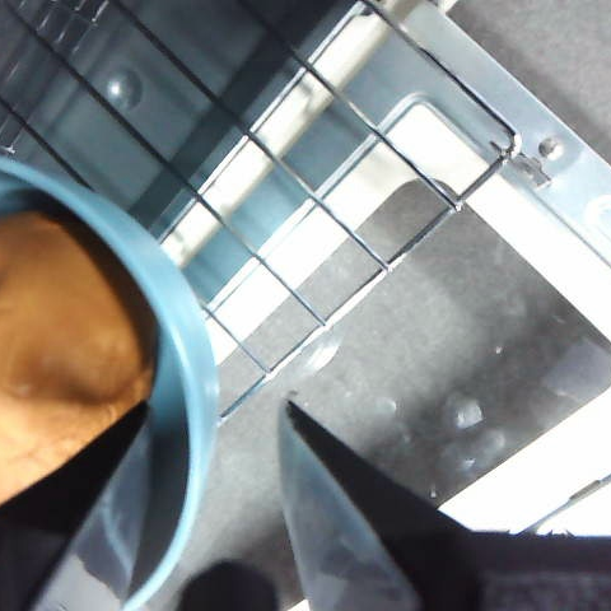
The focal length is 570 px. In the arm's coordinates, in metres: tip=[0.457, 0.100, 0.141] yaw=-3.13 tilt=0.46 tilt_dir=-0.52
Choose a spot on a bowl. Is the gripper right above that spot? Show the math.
Bowl: at (187, 345)
Spot straight below the gripper: (221, 414)
Offset right in the picture ≈ -0.003 m
Offset up in the picture ≈ 0.018 m
Picture right, in the arm's axes = (cos(yaw), sin(yaw)) = (cos(-3.13), sin(-3.13)) = (-1.000, -0.012)
Picture up, in the arm's axes = (-sin(yaw), cos(yaw)) = (0.012, -1.000)
Move = offset right × picture right + offset up × picture up = -0.003 × (-1.000, -0.012) + 0.018 × (0.012, -1.000) = (0.003, -0.018) m
Goal = tip + move = (0.457, 0.100) + (0.003, -0.018) = (0.460, 0.082) m
Length of the move = √(0.003² + (-0.018)²) = 0.018 m
Lined up (within 0.02 m)? 0.018 < 0.02, so yes
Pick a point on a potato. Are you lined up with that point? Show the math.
Potato: at (22, 369)
Spot straight below the gripper: (221, 414)
Offset right in the picture ≈ -0.040 m
Offset up in the picture ≈ 0.010 m
Picture right, in the arm's axes = (cos(yaw), sin(yaw)) = (cos(-3.13), sin(-3.13)) = (-1.000, -0.012)
Picture up, in the arm's axes = (-sin(yaw), cos(yaw)) = (0.012, -1.000)
Move = offset right × picture right + offset up × picture up = -0.040 × (-1.000, -0.012) + 0.010 × (0.012, -1.000) = (0.040, -0.010) m
Goal = tip + move = (0.457, 0.100) + (0.040, -0.010) = (0.497, 0.090) m
Length of the move = √(0.040² + (-0.010)²) = 0.041 m
Lined up (within 0.02 m)? 0.041 ≥ 0.02, so no
